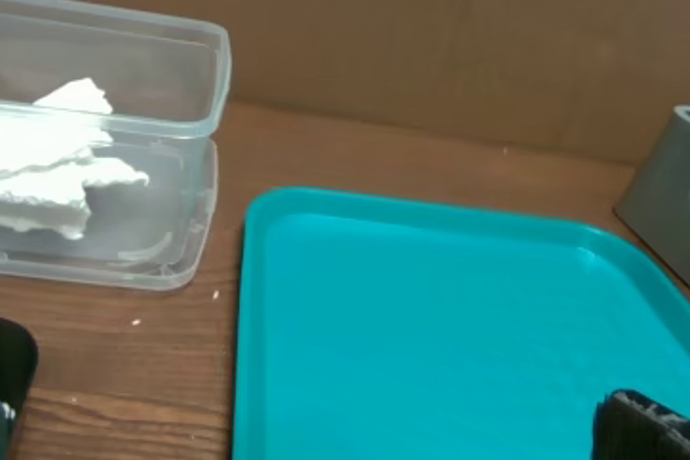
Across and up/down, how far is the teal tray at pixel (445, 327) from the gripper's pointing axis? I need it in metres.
0.085 metres to the right, then 0.163 metres down.

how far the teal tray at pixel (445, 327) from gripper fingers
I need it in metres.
Approximately 0.293 metres.

